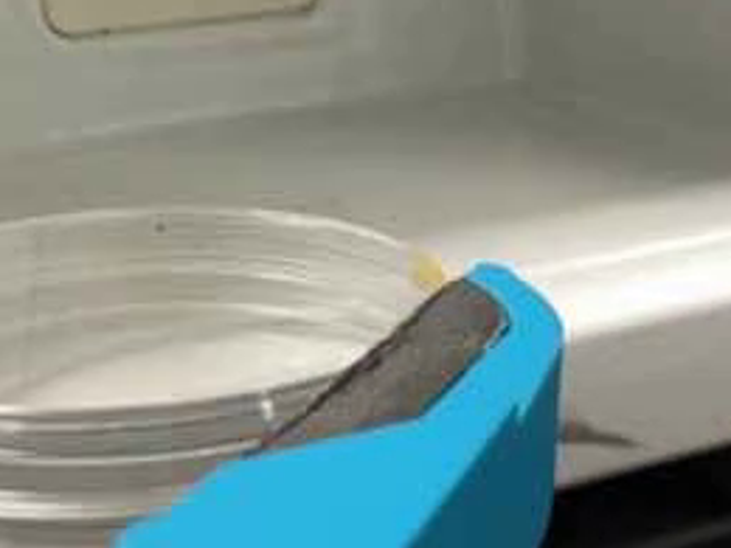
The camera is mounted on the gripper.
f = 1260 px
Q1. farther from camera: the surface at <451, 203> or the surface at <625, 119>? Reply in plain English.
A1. The surface at <625, 119> is further.

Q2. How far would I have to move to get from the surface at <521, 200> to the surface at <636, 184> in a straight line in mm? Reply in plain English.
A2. 31 mm or so.

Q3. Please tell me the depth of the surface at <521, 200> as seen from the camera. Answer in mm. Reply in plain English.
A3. About 333 mm.

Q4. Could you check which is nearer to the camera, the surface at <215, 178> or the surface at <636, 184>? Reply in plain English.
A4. The surface at <636, 184> is closer to the camera.

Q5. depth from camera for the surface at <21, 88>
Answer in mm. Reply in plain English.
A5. The camera is 459 mm from the surface at <21, 88>.

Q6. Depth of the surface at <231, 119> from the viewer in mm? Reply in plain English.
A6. I'd say 478 mm.

